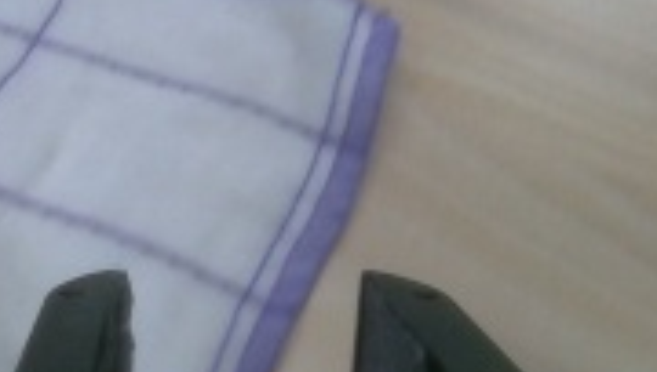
Query: How far away does the point at (x=250, y=224) sit from the point where this was shot?
(1) 12.8 in
(2) 7.0 in
Result: 2
Query: How far away does the point at (x=1, y=78) sit from the point where this was shot?
(1) 4.2 in
(2) 2.2 in
(3) 7.7 in
(4) 1.2 in
Result: 3
Query: How far away does the point at (x=100, y=122) sit from the point where this was shot?
(1) 7.5 in
(2) 14.5 in
Result: 1
